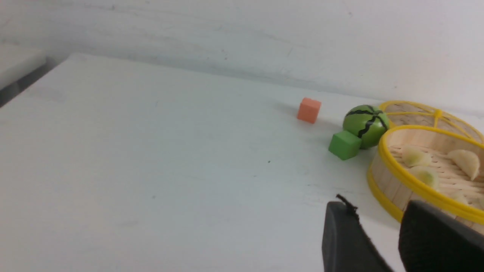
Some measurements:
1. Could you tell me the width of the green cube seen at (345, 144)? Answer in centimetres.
4.7 centimetres.
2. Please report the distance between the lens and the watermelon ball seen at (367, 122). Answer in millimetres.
566 millimetres.
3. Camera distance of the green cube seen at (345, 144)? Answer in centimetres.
55.1 centimetres.
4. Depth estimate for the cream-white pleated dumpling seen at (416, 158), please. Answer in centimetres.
50.8 centimetres.
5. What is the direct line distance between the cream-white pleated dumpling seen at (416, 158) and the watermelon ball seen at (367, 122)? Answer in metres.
0.096 metres.
